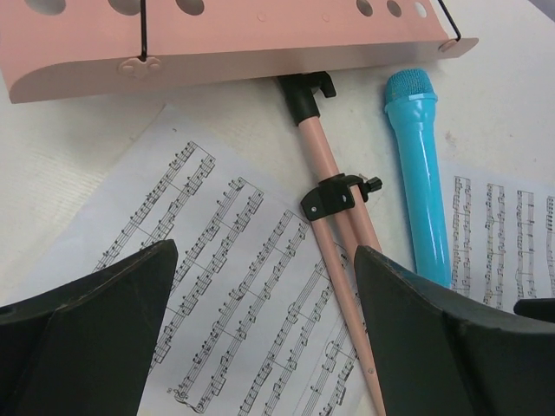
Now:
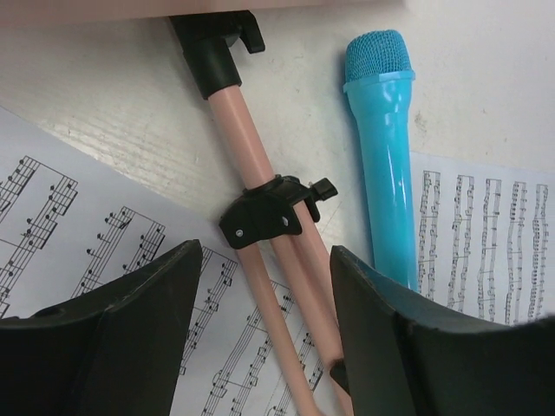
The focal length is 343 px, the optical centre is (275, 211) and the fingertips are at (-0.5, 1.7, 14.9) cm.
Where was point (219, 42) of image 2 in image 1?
[307, 91]
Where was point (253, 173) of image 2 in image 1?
[325, 170]
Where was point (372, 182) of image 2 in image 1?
[408, 178]
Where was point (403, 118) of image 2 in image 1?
[429, 127]
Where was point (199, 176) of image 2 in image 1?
[289, 169]
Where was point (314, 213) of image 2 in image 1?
[364, 195]
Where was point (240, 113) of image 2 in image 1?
[318, 133]
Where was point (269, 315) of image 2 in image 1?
[332, 265]
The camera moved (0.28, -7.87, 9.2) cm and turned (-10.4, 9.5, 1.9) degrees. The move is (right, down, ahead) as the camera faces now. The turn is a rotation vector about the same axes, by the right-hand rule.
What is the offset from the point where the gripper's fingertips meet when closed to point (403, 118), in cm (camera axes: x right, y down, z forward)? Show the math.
Same point in image 1: (429, 127)
Lens distortion: small
Without the rotation = (429, 127) rotated by (10.4, -9.5, -1.9) degrees = (368, 60)
Disparity in y = 60 - 118 = -58 px
Pixels from centre = 60 - 211 = -151 px
Depth = (focal length * move down - pixels from centre * move ahead) / disparity = (343 * (-7.87) - (-151) * 9.2) / (-58) = (-2699.41 - (-1389.2)) / (-58) = -1310.21 / (-58) = 22.6 cm
Right of the camera = (x - centre x) * depth / focal length = (403 - 275) * 22.6 / 343 = 8.4 cm
Down from the camera = (y - centre y) * depth / focal length = (118 - 211) * 22.6 / 343 = -6.1 cm
From the fingertips = (right, down, depth) - fingertips = (8.4, -6.1, 22.6) - (-0.5, 1.7, 14.9) = (8.9, -7.8, 7.7) cm
Between the fingers? no
